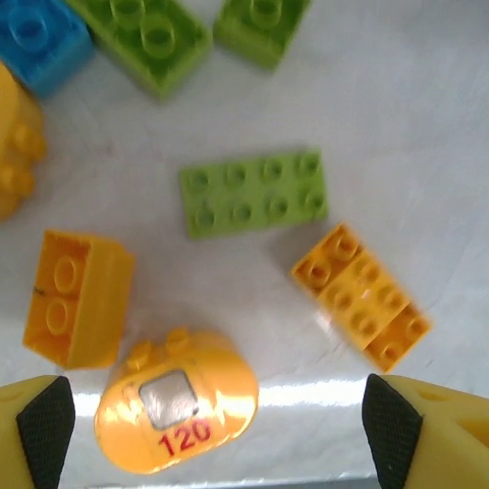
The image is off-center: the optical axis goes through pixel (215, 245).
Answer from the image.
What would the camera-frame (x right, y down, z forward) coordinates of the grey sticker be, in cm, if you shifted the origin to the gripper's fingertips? -1.5, 2.1, 5.6
